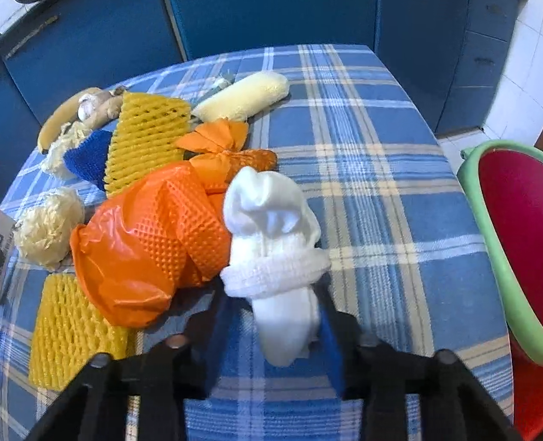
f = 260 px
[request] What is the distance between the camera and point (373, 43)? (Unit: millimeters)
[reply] 522 mm
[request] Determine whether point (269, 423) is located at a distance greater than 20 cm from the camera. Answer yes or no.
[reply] no
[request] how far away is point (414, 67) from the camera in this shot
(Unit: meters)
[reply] 0.605 m
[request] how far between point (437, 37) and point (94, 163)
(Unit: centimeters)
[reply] 88.1 cm
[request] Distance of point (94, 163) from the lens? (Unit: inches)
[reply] 6.3 in
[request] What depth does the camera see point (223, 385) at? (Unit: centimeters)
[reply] 10.8 cm
